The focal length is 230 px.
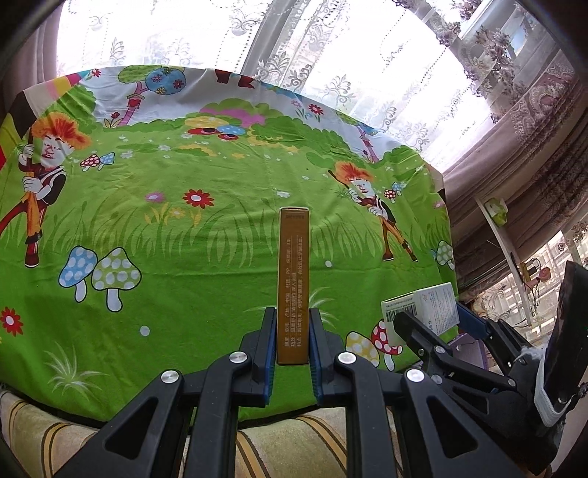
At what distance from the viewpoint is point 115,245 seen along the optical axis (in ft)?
0.630

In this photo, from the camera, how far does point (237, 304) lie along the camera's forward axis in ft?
0.730

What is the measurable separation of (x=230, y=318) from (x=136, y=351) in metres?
0.100

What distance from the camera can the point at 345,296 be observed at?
28.3cm

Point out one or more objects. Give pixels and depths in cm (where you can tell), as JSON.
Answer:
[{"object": "long gold-and-white dental box", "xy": [293, 283], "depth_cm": 10.6}, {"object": "shelf", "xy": [505, 245]}]

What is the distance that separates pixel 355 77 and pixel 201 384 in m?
0.735

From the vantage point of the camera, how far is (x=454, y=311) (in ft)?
0.506

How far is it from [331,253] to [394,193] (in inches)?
11.63

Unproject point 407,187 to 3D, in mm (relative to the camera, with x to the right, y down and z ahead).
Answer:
(287, -163, 485)

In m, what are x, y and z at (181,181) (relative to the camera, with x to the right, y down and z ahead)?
(-0.147, -0.100, 0.272)

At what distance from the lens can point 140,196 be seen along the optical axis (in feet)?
0.763

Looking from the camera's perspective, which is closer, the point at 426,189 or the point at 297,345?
the point at 297,345

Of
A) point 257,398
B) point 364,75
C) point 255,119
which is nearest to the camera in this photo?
point 257,398

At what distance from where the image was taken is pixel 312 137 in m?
0.475

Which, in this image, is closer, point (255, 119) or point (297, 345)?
point (297, 345)

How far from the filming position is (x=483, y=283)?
121.3 centimetres

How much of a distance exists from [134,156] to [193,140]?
0.108 metres

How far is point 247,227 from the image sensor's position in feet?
0.904
